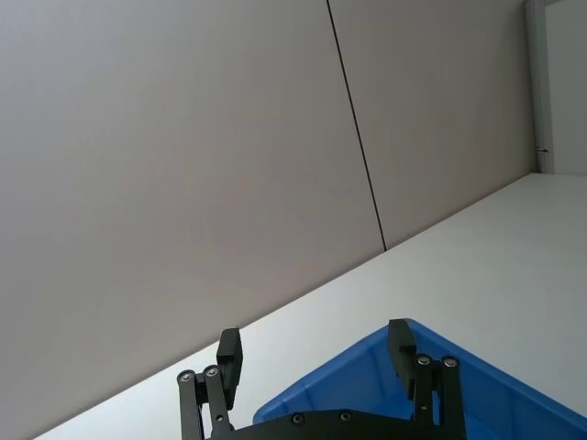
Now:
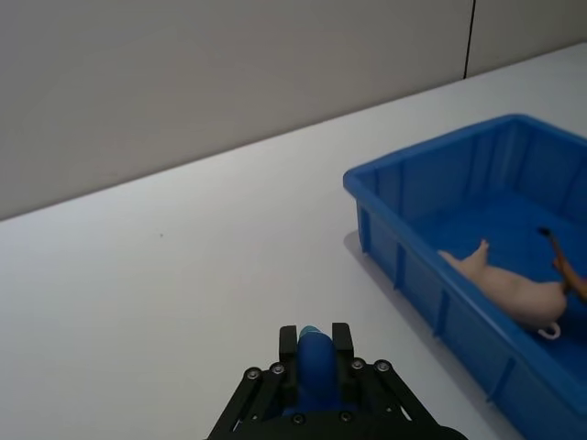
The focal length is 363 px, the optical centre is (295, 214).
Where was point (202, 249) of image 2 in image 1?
out of view
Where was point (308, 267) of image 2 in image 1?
out of view
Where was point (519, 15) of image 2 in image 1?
[415, 194]
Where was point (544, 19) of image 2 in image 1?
[436, 192]
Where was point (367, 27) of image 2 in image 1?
[287, 234]
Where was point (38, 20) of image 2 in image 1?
out of view
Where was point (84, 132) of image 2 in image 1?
[34, 382]
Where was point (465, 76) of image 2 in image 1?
[386, 248]
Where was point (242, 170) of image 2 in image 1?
hidden
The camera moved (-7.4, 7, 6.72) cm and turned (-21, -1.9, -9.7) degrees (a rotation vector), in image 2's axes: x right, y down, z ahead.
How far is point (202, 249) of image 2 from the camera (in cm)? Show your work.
Match in image 1: out of view, so can't triangulate
Depth ≈ 32.1 cm
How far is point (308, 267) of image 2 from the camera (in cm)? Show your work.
Match in image 1: out of view, so can't triangulate
Depth ≈ 29.6 cm
